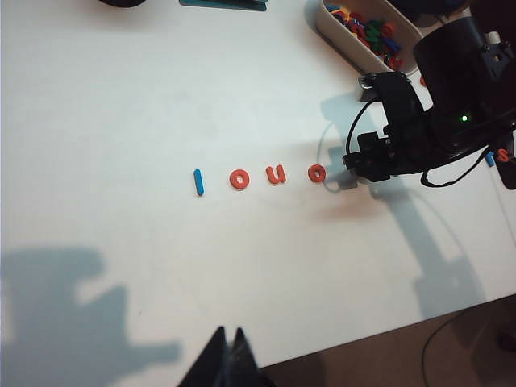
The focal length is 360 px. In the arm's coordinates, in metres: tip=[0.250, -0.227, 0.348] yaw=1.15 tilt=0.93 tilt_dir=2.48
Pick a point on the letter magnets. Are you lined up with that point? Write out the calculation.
Letter magnets: at (245, 180)
Spot straight below the gripper: (156, 340)
Error right in the image: about 0.082 m
Error up in the image: about 0.190 m
Image right, in the arm's axes = (cos(yaw), sin(yaw)) = (cos(1.15), sin(1.15)) = (0.408, 0.913)
Image up, in the arm's axes = (-sin(yaw), cos(yaw)) = (-0.913, 0.408)
Move = error right * image right + error up * image up = 0.082 * (0.408, 0.913) + 0.190 * (-0.913, 0.408) = (-0.140, 0.152) m
Goal = tip + move = (0.250, -0.227) + (-0.140, 0.152) = (0.110, -0.075) m
Distance to move = sqrt((-0.140)^2 + 0.152^2) = 0.207 m
Lined up (within 0.02 m)? 0.207 >= 0.02, so no
